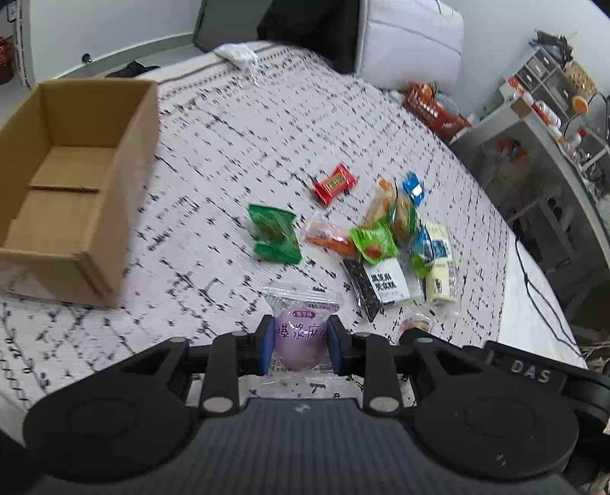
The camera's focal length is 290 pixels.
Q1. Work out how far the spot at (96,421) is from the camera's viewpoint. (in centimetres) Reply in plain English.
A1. The spot at (96,421) has a depth from the camera of 4.4 centimetres.

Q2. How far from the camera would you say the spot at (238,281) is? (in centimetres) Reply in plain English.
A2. The range from the camera to the spot at (238,281) is 25.7 centimetres.

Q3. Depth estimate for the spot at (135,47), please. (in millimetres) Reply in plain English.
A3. From where the picture was taken, the spot at (135,47) is about 935 millimetres away.

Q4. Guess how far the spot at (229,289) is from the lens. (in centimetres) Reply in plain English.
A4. The spot at (229,289) appears at a camera distance of 25.1 centimetres.

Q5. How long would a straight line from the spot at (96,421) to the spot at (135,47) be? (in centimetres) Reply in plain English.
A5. The actual distance between the spot at (96,421) and the spot at (135,47) is close to 158.7 centimetres.

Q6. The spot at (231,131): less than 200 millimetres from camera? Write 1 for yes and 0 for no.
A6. 0

